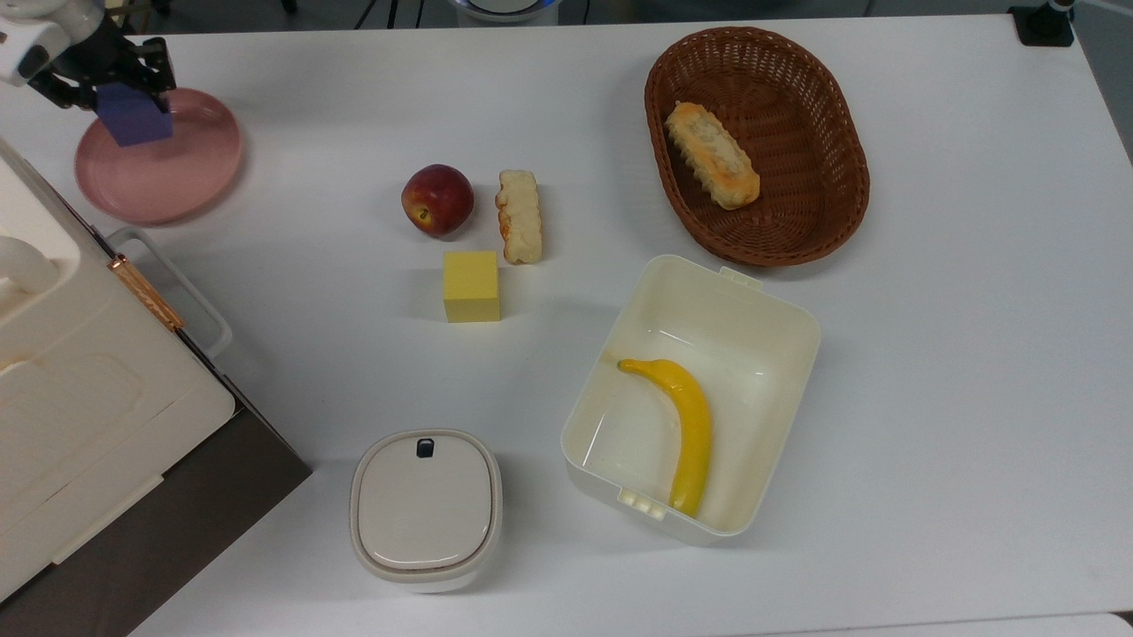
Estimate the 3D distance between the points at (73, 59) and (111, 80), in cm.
8.1
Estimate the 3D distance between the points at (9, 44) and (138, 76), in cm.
16.1
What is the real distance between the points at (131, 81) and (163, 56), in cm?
4.8
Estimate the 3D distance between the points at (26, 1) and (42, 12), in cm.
1.5
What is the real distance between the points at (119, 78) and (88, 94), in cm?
4.4
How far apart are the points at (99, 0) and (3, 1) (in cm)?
8.4
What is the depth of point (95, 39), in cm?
75.8
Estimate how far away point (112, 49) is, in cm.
78.5
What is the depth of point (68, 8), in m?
0.704
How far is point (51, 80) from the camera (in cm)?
83.1
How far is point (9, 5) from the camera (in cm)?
67.8
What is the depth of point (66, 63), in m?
0.766
